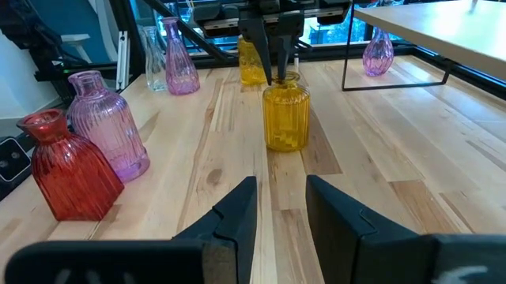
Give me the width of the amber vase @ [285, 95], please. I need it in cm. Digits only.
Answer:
5.7
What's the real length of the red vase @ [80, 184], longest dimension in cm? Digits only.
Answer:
11.8
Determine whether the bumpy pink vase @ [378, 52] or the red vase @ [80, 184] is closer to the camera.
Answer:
red vase
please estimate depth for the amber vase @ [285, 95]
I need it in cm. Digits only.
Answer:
31.0
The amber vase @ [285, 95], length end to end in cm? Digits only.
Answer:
10.1
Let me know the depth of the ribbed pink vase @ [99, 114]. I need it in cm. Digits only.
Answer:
27.4
